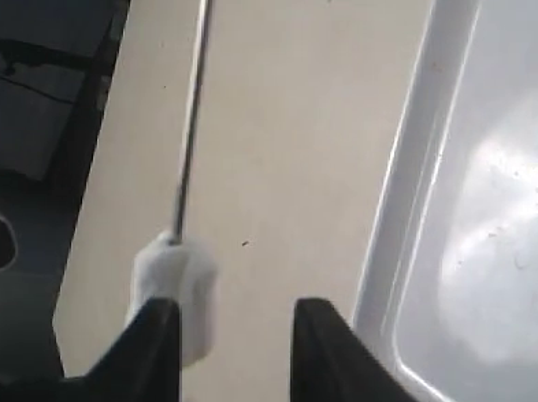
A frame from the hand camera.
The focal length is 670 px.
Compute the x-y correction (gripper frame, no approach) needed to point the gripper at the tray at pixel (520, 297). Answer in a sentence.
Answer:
The gripper should go 0.090 m to the right and 0.042 m down.
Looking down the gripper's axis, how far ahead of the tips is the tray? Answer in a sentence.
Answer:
Along the tool axis, the tray sits beyond the tool tip by 0.085 m.
